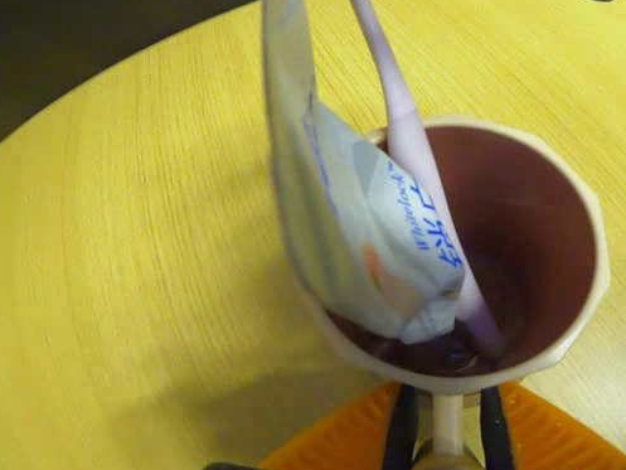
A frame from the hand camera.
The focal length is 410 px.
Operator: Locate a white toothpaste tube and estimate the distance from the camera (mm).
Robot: [349, 219], 81 mm
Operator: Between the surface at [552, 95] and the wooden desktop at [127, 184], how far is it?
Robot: about 337 mm
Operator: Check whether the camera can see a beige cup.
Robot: yes
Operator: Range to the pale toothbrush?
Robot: about 102 mm
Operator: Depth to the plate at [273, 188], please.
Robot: not in the image
